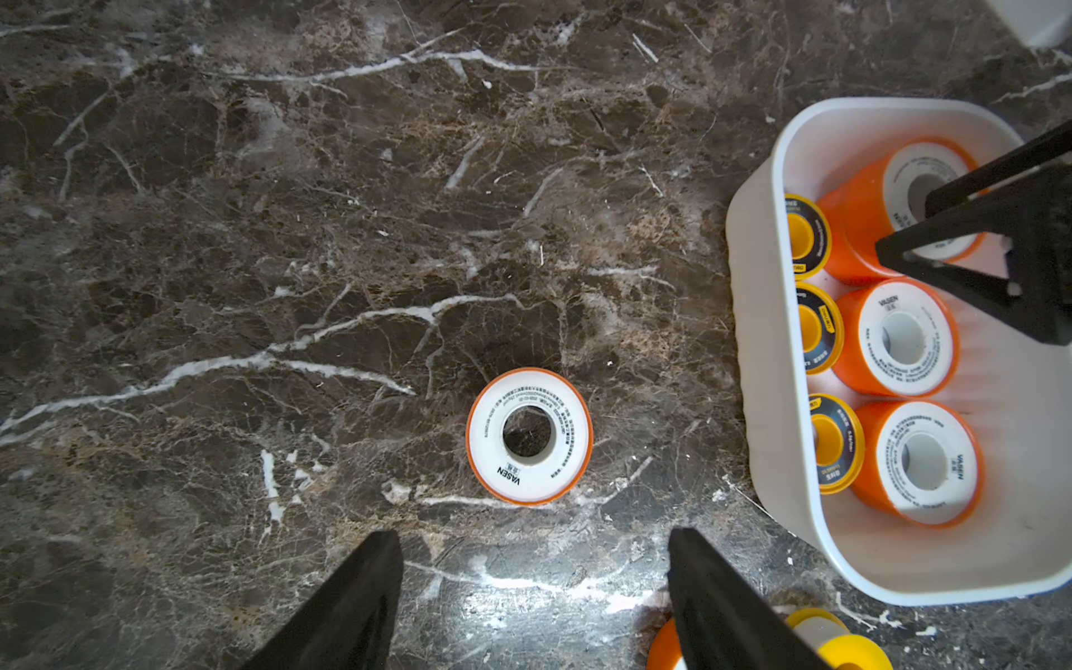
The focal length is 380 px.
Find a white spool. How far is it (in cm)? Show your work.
Position in the image: (522, 480)
Endpoints: (466, 436), (592, 436)
Size in pixels = 592 - 466 = 126 px
Actual size ~ 7.1 cm
Distance from the camera = focal length * actual size / size in pixels = 380 * 7.1 / 126 = 21.4 cm
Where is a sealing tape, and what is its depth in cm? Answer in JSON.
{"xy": [921, 475], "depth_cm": 23.2}
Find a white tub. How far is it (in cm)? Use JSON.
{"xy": [865, 129], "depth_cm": 22.0}
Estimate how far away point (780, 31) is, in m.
0.286
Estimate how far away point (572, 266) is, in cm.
25.0
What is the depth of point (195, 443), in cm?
21.9
